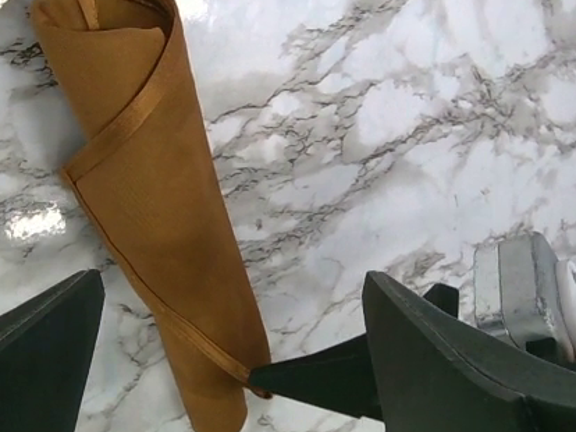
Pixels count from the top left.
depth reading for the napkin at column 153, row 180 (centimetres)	22.9
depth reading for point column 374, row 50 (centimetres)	34.8
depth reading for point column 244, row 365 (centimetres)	30.4
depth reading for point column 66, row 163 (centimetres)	24.3
